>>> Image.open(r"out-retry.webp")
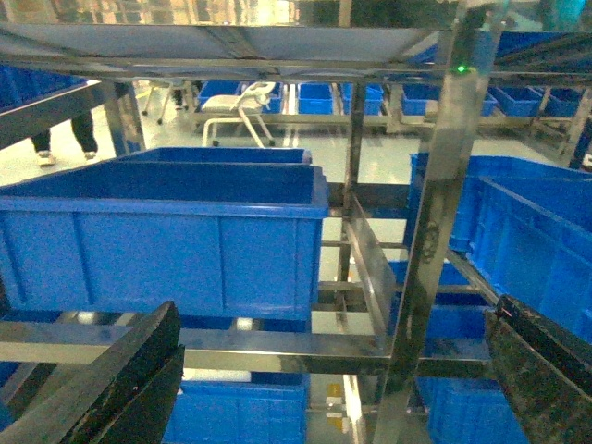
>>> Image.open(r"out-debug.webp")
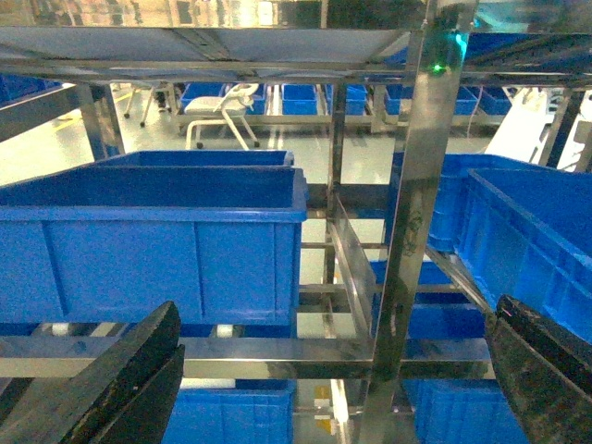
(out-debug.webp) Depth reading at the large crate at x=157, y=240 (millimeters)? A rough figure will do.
466 millimetres.
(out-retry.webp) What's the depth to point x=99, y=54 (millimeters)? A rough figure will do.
516 millimetres.
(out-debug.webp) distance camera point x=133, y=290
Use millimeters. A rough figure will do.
496 millimetres.
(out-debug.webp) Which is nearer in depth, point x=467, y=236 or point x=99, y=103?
Point x=467, y=236.
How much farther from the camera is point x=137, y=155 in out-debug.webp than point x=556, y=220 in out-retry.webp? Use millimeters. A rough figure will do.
621 millimetres.
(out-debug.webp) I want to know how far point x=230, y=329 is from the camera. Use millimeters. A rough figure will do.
517 millimetres.
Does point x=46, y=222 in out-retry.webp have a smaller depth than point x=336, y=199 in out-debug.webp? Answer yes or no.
Yes.
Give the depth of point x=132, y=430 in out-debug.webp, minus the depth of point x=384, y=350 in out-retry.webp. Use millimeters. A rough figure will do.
-405 millimetres.
